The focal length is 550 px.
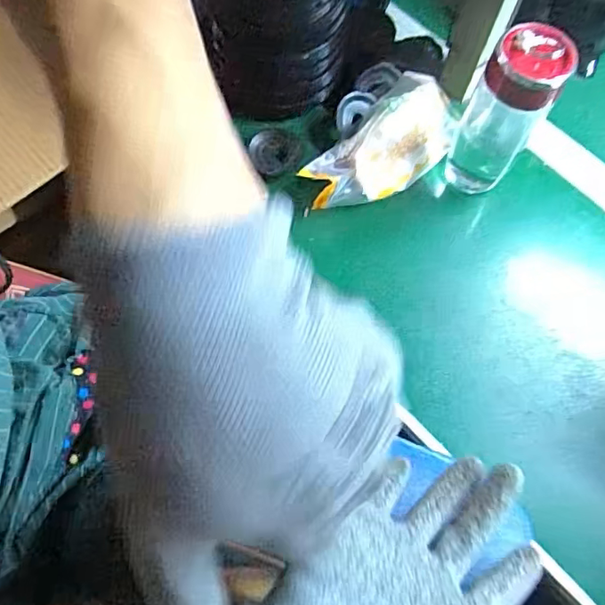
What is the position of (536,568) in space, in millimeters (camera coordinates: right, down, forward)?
(129, 146, 301)

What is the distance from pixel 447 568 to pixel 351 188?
1.258ft

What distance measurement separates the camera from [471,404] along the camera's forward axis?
52.3cm

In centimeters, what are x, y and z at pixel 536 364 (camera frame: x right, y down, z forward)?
(23.3, 6.2, 54.3)

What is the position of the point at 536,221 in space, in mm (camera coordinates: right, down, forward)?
(259, -90, 602)

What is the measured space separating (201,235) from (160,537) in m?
0.094

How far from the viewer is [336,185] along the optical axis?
0.552 metres

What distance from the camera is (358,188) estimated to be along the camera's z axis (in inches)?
22.06

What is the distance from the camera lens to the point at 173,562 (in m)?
0.167

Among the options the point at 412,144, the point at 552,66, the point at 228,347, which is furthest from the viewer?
the point at 412,144

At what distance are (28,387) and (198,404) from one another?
0.938 feet

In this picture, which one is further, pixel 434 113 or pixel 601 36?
pixel 601 36

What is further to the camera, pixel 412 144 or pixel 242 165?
pixel 412 144

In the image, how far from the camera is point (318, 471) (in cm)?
16.0

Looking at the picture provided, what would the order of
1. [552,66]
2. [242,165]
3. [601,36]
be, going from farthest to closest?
1. [601,36]
2. [552,66]
3. [242,165]

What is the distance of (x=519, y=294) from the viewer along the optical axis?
56.7 cm

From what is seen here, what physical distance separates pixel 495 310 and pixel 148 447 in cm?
47.4

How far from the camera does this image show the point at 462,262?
576 millimetres

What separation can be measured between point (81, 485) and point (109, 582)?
66 millimetres

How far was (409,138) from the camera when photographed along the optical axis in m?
0.587

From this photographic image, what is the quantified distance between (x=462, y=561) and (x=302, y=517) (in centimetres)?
15.5

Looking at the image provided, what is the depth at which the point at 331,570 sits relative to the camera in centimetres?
24.2

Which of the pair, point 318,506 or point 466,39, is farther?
point 466,39
